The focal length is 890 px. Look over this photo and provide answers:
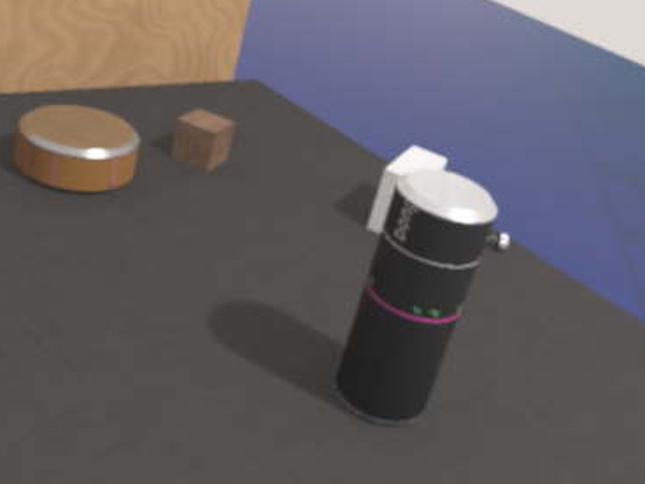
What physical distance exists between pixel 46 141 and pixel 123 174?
0.059 m

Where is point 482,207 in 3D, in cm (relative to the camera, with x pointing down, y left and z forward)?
(-1.7, -7.9, 43.9)

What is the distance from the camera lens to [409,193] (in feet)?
1.435

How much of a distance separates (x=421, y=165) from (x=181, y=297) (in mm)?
235

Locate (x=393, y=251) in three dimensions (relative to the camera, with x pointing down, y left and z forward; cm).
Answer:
(0.5, -3.6, 44.8)

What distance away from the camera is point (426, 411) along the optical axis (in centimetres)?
51.1

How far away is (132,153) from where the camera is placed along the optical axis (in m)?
0.639

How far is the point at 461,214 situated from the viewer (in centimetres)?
42.9

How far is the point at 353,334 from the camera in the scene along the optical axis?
0.485m

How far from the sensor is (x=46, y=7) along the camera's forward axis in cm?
78.6

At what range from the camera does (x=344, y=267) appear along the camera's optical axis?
0.631 metres

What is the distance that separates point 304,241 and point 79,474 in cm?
28.0

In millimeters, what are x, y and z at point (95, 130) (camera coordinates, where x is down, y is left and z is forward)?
(-81, 165, 642)

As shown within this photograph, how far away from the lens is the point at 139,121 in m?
0.763

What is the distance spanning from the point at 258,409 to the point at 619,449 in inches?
8.43

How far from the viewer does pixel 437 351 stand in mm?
471
